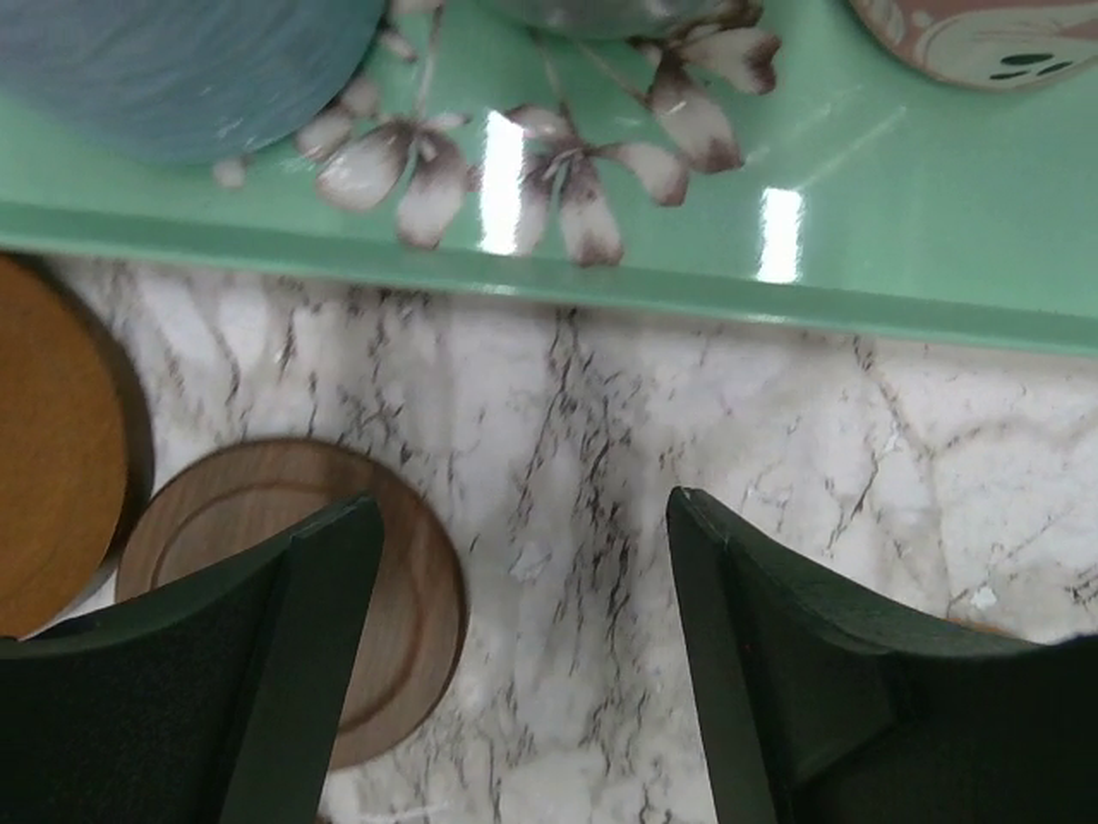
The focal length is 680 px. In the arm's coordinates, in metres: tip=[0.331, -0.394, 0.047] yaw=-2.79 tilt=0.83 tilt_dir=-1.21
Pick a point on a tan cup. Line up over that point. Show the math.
Tan cup: pixel (978, 43)
Going straight down, the gripper lands at: (527, 487)
Error right in the picture ≈ 0.096 m
Error up in the picture ≈ 0.097 m
Picture right, in the arm's axes = (cos(yaw), sin(yaw)) = (cos(-2.79), sin(-2.79)) = (-0.939, -0.344)
Picture up, in the arm's axes = (-sin(yaw), cos(yaw)) = (0.344, -0.939)
Move = error right × picture right + error up × picture up = 0.096 × (-0.939, -0.344) + 0.097 × (0.344, -0.939) = (-0.057, -0.124) m
Target = tip + move = (0.331, -0.394) + (-0.057, -0.124) = (0.274, -0.518) m
Length of the move = √((-0.057)² + (-0.124)²) = 0.136 m
Lined up before moving (within 0.02 m)? 0.136 ≥ 0.02, so no
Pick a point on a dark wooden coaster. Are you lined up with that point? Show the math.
Dark wooden coaster: pixel (249, 490)
Going straight down, the gripper lands at: (527, 487)
Error right in the picture ≈ -0.070 m
Error up in the picture ≈ 0.001 m
Picture right, in the arm's axes = (cos(yaw), sin(yaw)) = (cos(-2.79), sin(-2.79)) = (-0.939, -0.344)
Picture up, in the arm's axes = (-sin(yaw), cos(yaw)) = (0.344, -0.939)
Move = error right × picture right + error up × picture up = -0.070 × (-0.939, -0.344) + 0.001 × (0.344, -0.939) = (0.066, 0.023) m
Target = tip + move = (0.331, -0.394) + (0.066, 0.023) = (0.397, -0.371) m
Length of the move = √(0.066² + 0.023²) = 0.070 m
Lined up (within 0.02 m)? 0.070 ≥ 0.02, so no
